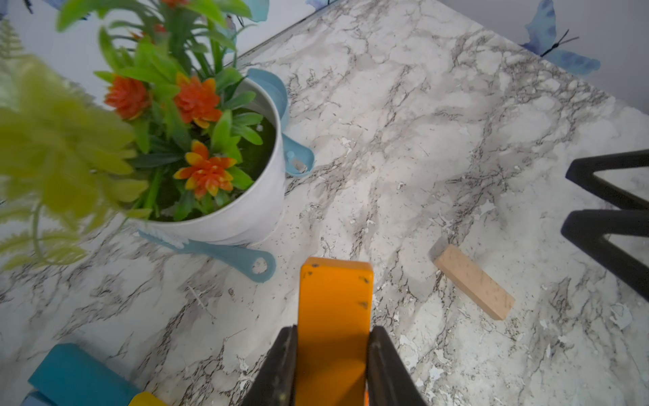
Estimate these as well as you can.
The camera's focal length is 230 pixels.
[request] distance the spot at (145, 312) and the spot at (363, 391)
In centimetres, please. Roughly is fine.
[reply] ~25 centimetres
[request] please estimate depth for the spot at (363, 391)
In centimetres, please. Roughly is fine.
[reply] ~8 centimetres
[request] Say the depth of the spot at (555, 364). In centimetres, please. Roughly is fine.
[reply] ~22 centimetres
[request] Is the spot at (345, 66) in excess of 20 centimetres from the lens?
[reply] yes
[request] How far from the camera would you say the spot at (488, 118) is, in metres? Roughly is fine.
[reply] ~0.33 metres
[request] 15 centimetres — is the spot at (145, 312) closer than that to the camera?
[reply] no
